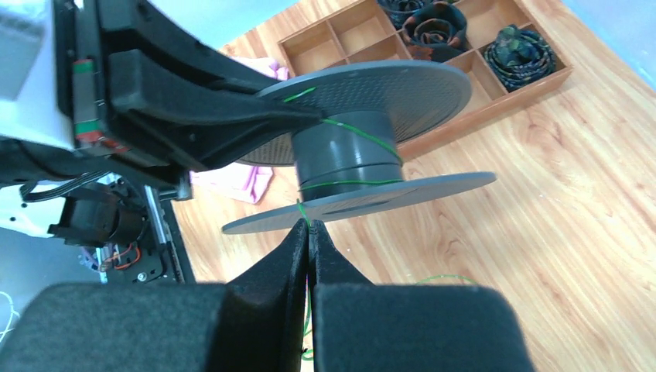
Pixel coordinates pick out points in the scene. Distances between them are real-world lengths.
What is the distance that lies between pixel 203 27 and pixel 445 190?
626 mm

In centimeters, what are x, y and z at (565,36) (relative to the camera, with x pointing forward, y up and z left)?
(49.2, 22.1, -35.9)

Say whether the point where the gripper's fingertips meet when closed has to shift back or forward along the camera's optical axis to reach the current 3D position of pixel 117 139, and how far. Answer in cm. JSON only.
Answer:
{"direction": "back", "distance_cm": 2.9}

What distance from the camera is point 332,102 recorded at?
20.5cm

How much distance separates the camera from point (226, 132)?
7.42 inches

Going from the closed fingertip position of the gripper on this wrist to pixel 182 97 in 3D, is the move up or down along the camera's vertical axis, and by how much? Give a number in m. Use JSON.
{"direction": "up", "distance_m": 0.056}

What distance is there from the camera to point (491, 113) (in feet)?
1.517

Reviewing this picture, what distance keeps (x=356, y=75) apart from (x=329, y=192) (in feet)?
0.261

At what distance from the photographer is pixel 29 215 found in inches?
15.49

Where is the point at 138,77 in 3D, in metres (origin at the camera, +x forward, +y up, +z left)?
(0.118, 0.038, 0.066)

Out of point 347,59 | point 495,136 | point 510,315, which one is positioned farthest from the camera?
point 347,59

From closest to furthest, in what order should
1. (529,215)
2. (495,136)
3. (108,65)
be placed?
(108,65) < (529,215) < (495,136)

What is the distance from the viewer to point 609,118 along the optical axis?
44.7 centimetres

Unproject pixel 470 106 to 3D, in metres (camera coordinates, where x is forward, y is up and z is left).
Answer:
(0.493, 0.115, -0.217)

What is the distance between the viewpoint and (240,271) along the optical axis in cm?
50.7

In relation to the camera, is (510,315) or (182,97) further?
(182,97)

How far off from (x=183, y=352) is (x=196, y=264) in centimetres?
54.6

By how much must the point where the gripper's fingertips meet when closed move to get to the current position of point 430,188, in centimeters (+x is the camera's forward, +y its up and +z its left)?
(2.9, 1.7, -6.2)

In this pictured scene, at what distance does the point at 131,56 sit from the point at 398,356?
132mm

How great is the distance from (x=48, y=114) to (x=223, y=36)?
63.5 cm

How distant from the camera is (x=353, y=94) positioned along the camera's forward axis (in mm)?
199

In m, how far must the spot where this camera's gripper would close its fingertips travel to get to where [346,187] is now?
0.076

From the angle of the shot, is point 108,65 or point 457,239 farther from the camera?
point 457,239

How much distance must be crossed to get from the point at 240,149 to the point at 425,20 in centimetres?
40.6

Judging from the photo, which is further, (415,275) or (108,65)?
(415,275)

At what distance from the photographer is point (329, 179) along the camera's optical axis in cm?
22.4

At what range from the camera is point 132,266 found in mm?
542
